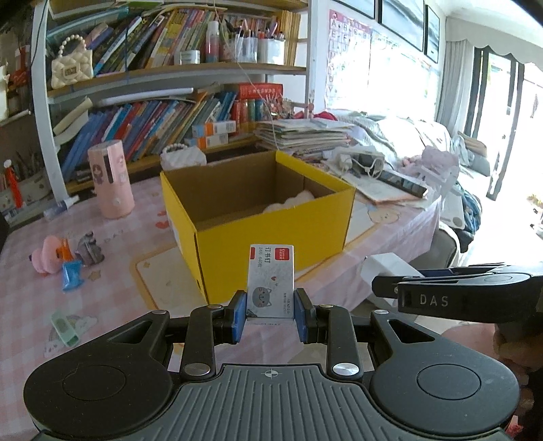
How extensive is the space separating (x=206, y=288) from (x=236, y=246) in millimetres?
68

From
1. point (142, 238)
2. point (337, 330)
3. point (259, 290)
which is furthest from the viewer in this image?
point (142, 238)

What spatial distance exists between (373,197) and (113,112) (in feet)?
2.624

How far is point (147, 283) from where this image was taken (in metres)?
0.352

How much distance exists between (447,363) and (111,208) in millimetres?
609

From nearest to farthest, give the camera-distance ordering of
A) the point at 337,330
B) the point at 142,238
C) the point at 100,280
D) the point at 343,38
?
the point at 337,330
the point at 100,280
the point at 142,238
the point at 343,38

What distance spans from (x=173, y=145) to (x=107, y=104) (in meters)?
0.270

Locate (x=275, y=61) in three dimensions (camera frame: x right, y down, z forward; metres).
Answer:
(0.009, -0.632, 0.773)

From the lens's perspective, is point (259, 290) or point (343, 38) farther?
point (343, 38)

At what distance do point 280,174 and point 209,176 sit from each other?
15.0 centimetres

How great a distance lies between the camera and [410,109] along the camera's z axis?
2142 millimetres

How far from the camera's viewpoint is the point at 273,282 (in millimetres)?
146

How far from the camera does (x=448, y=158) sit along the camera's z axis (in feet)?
3.833

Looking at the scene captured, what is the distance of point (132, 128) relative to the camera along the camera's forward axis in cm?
66.9

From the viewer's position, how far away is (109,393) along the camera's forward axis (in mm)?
43

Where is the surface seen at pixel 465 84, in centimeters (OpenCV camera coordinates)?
(276.9, -215.4, 237.2)

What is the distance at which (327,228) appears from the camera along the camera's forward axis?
1.221ft

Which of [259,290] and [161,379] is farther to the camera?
[259,290]

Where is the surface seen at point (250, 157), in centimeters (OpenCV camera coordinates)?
(-4.4, -15.2, 48.8)

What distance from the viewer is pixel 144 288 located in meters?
0.342

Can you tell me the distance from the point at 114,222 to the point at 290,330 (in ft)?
1.448

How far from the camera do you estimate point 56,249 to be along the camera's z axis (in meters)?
0.333

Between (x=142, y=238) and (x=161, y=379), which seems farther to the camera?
(x=142, y=238)
